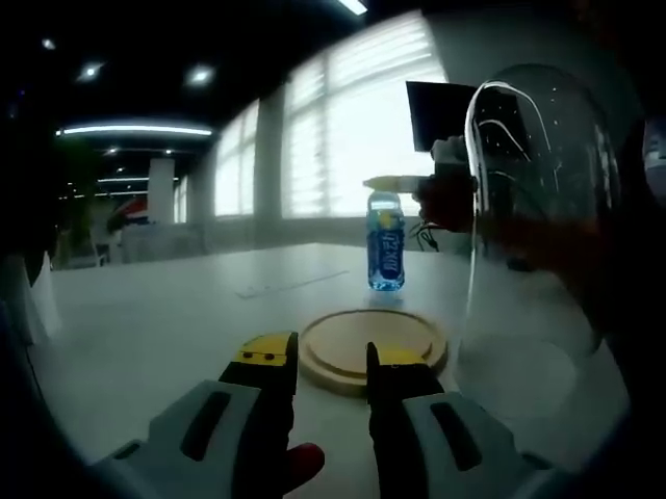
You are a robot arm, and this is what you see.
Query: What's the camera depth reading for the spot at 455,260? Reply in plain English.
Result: From the lens, the spot at 455,260 is about 28.4 inches away.
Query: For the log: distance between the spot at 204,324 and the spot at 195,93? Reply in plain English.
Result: The straight-line distance between the spot at 204,324 and the spot at 195,93 is 138.0 inches.
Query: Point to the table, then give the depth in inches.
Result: 168,312, 11.5 inches
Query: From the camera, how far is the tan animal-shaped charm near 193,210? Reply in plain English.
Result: This image doesn't seem to have a tan animal-shaped charm in it.
